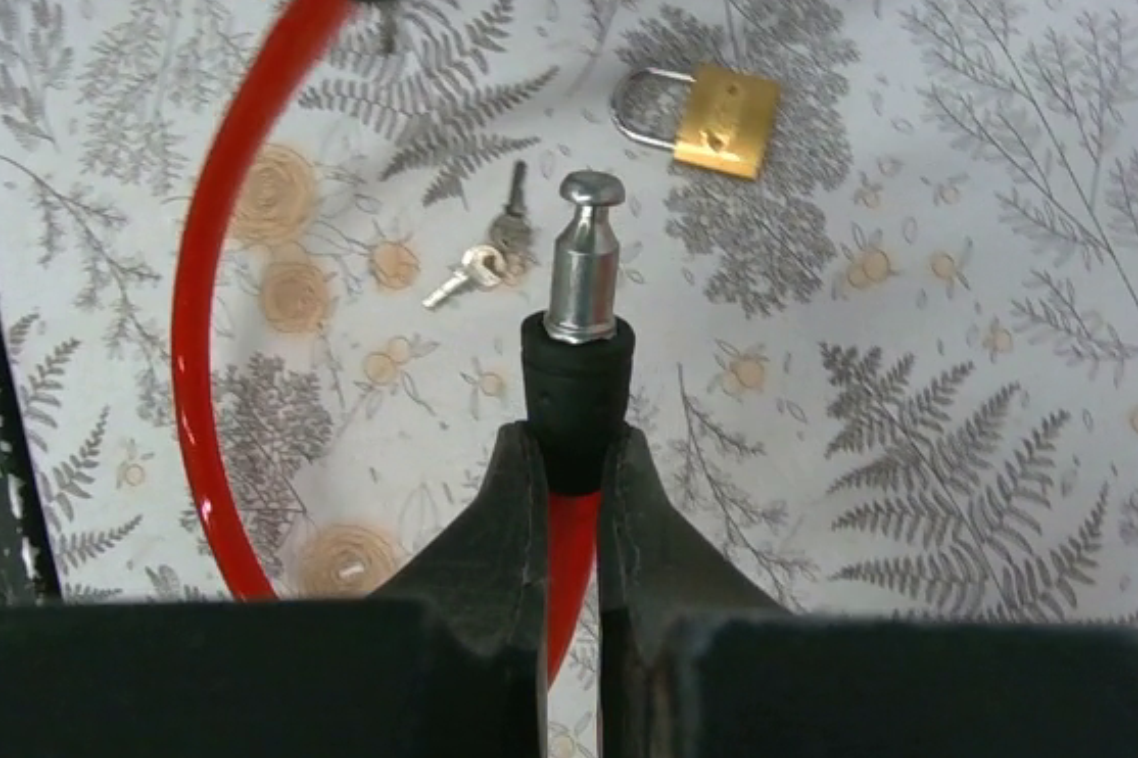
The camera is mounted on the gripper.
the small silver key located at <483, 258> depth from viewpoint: 32.8 cm
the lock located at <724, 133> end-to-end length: 6.1 cm
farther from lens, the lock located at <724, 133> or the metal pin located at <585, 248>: the lock
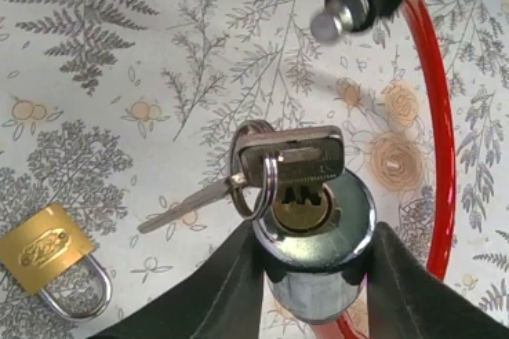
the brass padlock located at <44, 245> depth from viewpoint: 28.7 cm
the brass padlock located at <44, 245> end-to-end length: 5.8 cm
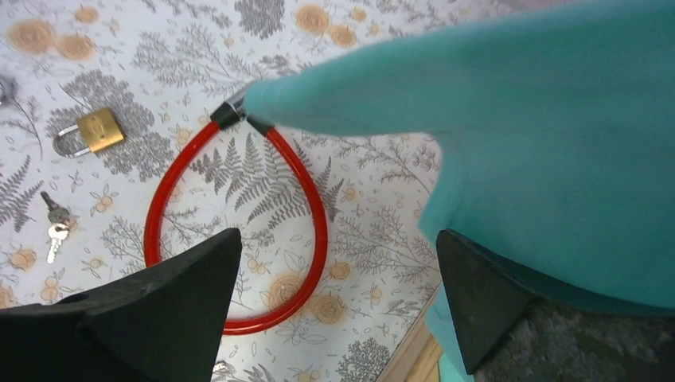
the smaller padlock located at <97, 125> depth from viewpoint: 32.5 cm
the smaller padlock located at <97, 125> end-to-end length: 6.3 cm
